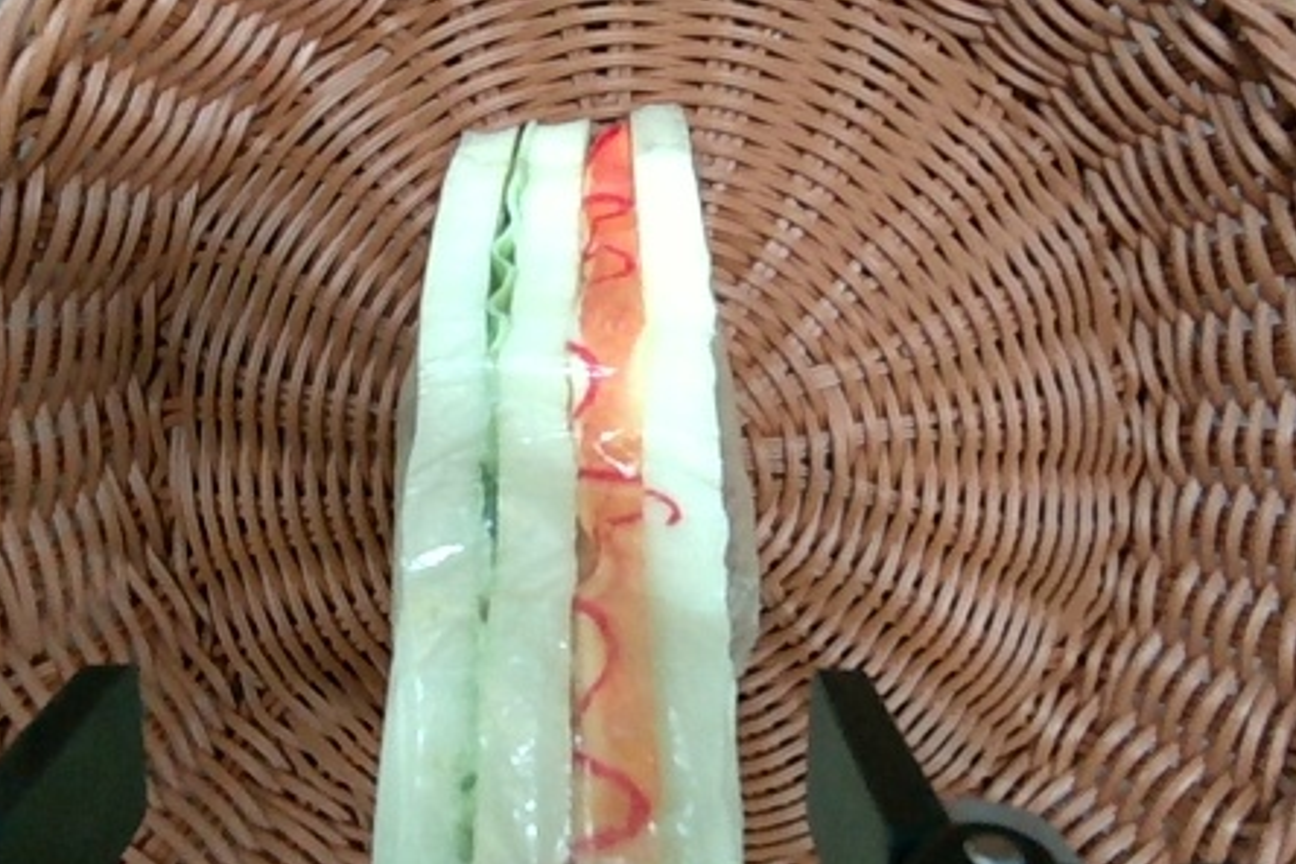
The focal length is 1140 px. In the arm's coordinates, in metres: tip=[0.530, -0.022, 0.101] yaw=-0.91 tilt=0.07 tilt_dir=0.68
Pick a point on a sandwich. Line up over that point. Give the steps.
Sandwich: at (567, 573)
Spot straight below the gripper: (484, 687)
Offset right in the picture ≈ 0.012 m
Offset up in the picture ≈ 0.017 m
Picture right, in the arm's axes = (cos(yaw), sin(yaw)) = (cos(-0.91), sin(-0.91)) = (0.614, -0.790)
Picture up, in the arm's axes = (-sin(yaw), cos(yaw)) = (0.790, 0.614)
Move = offset right × picture right + offset up × picture up = 0.012 × (0.614, -0.790) + 0.017 × (0.790, 0.614) = (0.021, 0.001) m
Goal = tip + move = (0.530, -0.022) + (0.021, 0.001) = (0.551, -0.021) m
Distance to move = √(0.021² + 0.001²) = 0.021 m
Lined up before moving (within 0.02 m)? 0.021 ≥ 0.02, so no
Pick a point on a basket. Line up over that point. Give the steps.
Basket: at (1087, 106)
Spot straight below the gripper: (484, 687)
Offset right in the picture ≈ 0.119 m
Offset up in the picture ≈ 0.088 m
Picture right, in the arm's axes = (cos(yaw), sin(yaw)) = (cos(-0.91), sin(-0.91)) = (0.614, -0.790)
Picture up, in the arm's axes = (-sin(yaw), cos(yaw)) = (0.790, 0.614)
Move = offset right × picture right + offset up × picture up = 0.119 × (0.614, -0.790) + 0.088 × (0.790, 0.614) = (0.143, -0.040) m
Goal = tip + move = (0.530, -0.022) + (0.143, -0.040) = (0.673, -0.062) m
Distance to move = √(0.143² + (-0.040)²) = 0.148 m
Lined up before moving (within 0.02 m)? 0.148 ≥ 0.02, so no
